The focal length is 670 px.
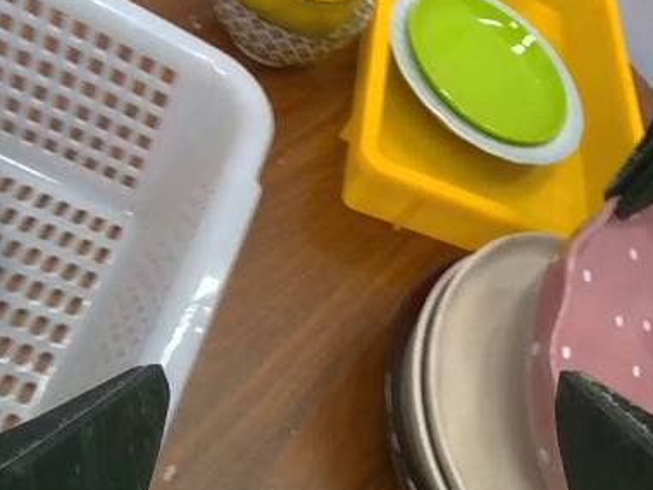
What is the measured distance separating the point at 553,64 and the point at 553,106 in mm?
46

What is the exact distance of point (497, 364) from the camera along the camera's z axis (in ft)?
1.142

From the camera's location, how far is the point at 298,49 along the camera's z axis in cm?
43.7

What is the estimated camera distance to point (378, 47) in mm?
444

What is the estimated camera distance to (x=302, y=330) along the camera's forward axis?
0.390 metres

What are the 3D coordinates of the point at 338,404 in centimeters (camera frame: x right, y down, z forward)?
(0.7, 9.0, 37.6)

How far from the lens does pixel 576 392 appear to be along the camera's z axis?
126 mm

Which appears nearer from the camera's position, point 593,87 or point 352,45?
point 352,45

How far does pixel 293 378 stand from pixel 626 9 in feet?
2.071

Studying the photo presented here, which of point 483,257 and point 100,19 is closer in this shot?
point 100,19

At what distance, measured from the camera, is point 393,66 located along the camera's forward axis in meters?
0.528

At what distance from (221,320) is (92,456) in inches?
10.26

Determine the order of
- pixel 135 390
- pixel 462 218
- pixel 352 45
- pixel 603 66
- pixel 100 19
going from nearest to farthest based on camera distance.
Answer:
pixel 135 390 → pixel 100 19 → pixel 462 218 → pixel 352 45 → pixel 603 66

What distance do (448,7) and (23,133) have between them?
0.336 m

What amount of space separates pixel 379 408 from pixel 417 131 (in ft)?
0.731

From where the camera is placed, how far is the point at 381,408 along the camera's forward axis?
385 millimetres

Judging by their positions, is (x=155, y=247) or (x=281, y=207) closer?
(x=155, y=247)

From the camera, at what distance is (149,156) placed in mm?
355

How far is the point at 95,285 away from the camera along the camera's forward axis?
35.0 centimetres

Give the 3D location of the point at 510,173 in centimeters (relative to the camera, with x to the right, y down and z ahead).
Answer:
(14.8, -5.7, 53.0)

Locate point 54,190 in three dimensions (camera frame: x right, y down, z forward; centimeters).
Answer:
(-14.2, -2.8, 36.9)

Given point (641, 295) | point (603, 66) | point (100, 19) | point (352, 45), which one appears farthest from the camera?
point (603, 66)

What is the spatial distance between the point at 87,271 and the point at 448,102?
268 mm
